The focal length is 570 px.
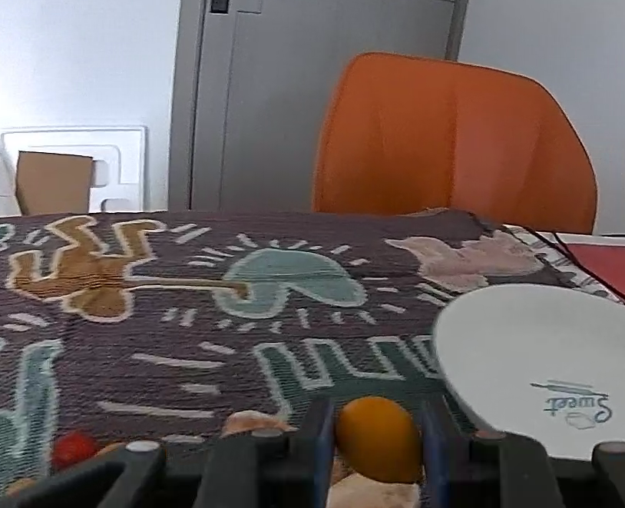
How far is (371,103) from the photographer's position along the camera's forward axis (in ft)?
2.583

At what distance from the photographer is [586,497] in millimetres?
85

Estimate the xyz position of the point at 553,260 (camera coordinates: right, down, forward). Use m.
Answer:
(0.234, 0.005, 0.522)

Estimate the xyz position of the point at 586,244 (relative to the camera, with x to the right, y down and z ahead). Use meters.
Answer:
(0.318, -0.013, 0.613)

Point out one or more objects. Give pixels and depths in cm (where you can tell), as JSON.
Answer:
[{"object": "orange fruit", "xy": [379, 437], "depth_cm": 12.4}, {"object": "small red fruit", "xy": [74, 449]}, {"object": "orange chair", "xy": [453, 144], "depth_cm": 86.0}, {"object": "white plate", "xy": [580, 366], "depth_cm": 35.6}]

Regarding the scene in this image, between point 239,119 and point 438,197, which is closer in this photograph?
point 438,197

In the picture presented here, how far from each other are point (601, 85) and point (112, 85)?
1301 mm

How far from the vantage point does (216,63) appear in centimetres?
159.2

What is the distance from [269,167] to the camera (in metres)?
1.762

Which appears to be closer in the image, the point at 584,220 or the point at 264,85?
the point at 584,220

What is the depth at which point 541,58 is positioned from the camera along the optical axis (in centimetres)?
132.7

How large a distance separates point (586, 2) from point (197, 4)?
1.035 m

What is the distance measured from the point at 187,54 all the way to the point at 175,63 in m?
0.044

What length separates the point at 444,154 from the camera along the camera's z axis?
855mm

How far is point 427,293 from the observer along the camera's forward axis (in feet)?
1.441

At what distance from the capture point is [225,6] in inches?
60.03

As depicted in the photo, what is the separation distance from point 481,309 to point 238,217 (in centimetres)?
26.8

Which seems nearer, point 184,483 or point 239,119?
point 184,483
